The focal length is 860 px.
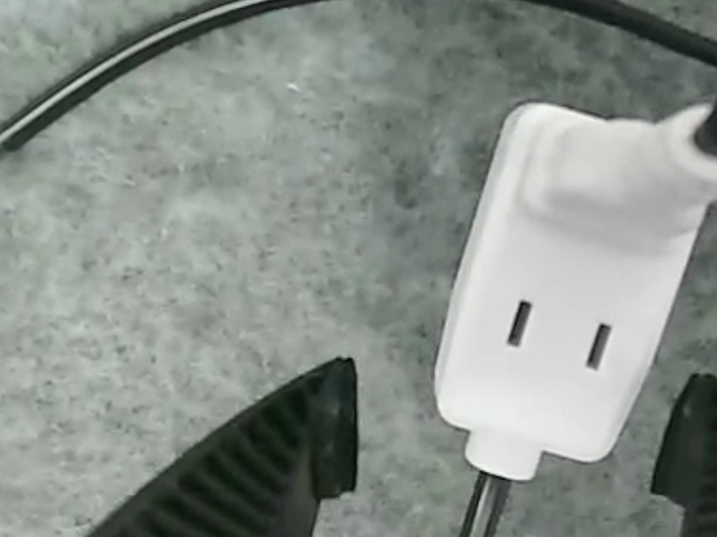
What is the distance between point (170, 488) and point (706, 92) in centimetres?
9.8

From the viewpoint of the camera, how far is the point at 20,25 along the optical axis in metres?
0.14

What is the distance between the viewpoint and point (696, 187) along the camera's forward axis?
3.30 inches

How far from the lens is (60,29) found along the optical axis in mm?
140

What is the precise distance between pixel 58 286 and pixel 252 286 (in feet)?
0.11

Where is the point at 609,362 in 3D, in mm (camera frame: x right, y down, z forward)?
(36, 14, 123)

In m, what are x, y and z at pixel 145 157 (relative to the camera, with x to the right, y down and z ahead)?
(-0.035, -0.018, 0.144)

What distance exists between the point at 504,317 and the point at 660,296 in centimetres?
2.3

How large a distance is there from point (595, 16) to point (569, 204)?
0.04 m

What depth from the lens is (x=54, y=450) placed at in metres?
0.16

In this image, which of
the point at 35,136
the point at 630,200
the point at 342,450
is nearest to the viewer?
the point at 630,200

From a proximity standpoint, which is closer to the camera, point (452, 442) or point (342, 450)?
point (342, 450)

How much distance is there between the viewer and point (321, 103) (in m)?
0.14

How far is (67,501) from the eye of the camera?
0.535ft

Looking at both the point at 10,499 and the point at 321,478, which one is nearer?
the point at 321,478

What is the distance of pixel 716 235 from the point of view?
0.14 meters

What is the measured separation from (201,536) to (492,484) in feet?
0.19

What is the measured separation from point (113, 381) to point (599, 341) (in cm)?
8.5

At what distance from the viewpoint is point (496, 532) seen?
156 millimetres

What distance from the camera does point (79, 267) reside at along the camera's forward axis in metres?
0.15

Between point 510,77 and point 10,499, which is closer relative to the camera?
point 510,77

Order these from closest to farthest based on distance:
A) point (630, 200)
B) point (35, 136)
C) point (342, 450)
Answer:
point (630, 200), point (342, 450), point (35, 136)

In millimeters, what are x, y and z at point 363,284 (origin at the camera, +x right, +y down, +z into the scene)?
(1, 3, 146)
